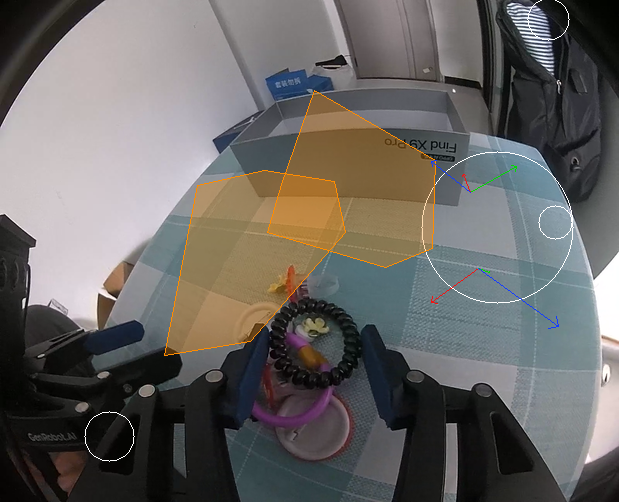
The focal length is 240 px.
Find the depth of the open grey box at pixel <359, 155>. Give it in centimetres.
14.8
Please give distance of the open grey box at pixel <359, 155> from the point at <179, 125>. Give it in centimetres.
99.9
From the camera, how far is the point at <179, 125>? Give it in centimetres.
74.9
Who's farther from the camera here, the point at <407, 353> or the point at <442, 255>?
point at <442, 255>
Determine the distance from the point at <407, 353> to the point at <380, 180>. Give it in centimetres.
12.0
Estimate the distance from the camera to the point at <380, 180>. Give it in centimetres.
16.2
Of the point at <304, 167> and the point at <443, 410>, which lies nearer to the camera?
point at <443, 410>
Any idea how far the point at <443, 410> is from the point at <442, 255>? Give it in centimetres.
10.6
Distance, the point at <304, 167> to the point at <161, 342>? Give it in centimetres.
18.2
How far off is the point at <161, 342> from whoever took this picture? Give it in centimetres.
15.9
